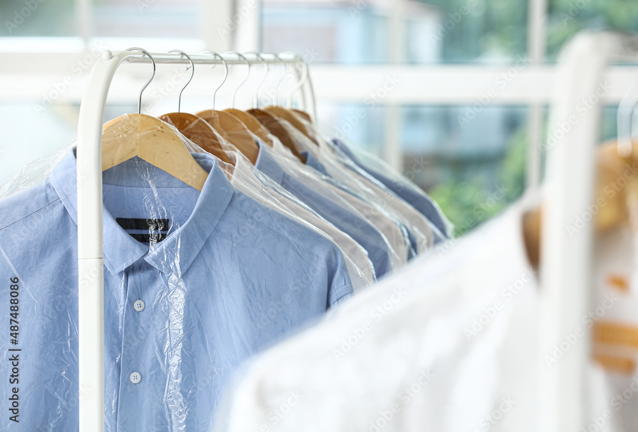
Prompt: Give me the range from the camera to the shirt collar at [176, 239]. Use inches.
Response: 41.4 inches

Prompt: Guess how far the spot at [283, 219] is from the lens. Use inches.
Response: 43.2 inches

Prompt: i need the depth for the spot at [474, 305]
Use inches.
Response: 31.0 inches

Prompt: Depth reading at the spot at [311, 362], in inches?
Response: 32.0 inches

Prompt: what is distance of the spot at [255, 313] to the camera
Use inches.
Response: 42.4 inches

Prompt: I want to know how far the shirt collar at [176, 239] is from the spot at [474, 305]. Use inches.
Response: 16.0 inches

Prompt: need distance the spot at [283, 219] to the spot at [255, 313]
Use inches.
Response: 4.7 inches

